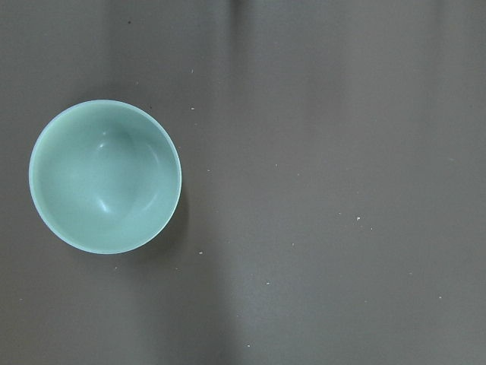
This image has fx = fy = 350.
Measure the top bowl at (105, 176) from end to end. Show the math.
Real size ≈ 13.5 cm
Opposite edges: (105, 100), (105, 253)
Apparent size = 253 − 100 = 153 px
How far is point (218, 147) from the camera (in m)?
0.359
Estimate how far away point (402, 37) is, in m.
0.345
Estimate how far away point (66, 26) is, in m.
0.351
